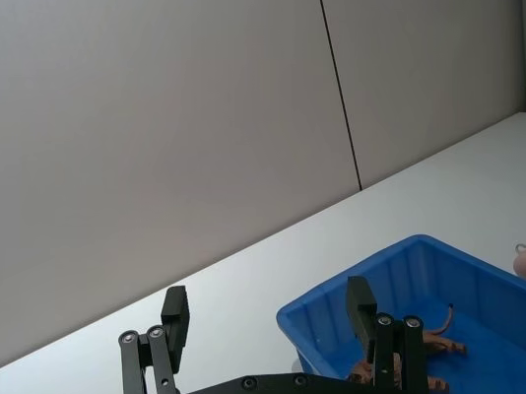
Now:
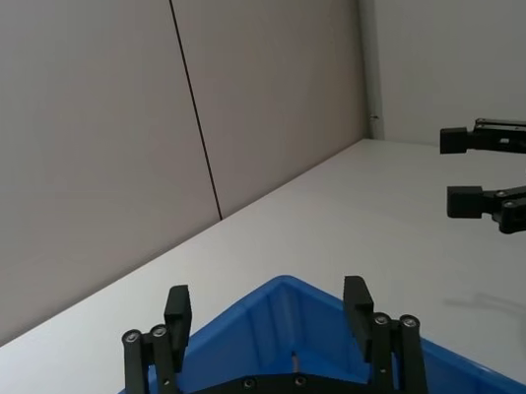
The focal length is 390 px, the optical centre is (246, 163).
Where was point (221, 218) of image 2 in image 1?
[360, 188]
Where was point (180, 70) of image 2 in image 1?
[327, 54]
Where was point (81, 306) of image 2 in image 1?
[246, 251]
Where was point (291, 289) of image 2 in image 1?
[426, 245]
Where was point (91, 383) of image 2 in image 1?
[258, 304]
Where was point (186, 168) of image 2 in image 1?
[331, 142]
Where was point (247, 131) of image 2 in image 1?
[389, 107]
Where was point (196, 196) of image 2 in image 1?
[339, 167]
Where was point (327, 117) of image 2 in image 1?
[476, 90]
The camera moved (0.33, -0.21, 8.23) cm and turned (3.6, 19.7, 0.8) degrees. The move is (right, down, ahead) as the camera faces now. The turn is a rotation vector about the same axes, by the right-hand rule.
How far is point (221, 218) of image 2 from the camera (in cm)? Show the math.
Match in image 1: (360, 188)
Lens distortion: small
Without the rotation = (360, 188) rotated by (-3.6, -19.7, -0.8) degrees = (223, 211)
Parallax in y = 211 - 218 = -7 px, too small to triangulate
Depth by eye: about 63.3 cm
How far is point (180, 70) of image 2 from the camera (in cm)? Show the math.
Match in image 1: (327, 54)
Lens distortion: small
Without the rotation = (327, 54) rotated by (-3.6, -19.7, -0.8) degrees = (190, 81)
Parallax in y = 81 - 70 = 11 px
Pixels from centre = 81 - 163 = -82 px
Depth = (focal length * move down - pixels from centre * move ahead) / parallax = (390 * (-0.21) - (-82) * 8.23) / 11 = (-81.9 - (-674.86)) / 11 = 592.96 / 11 = 53.9 cm
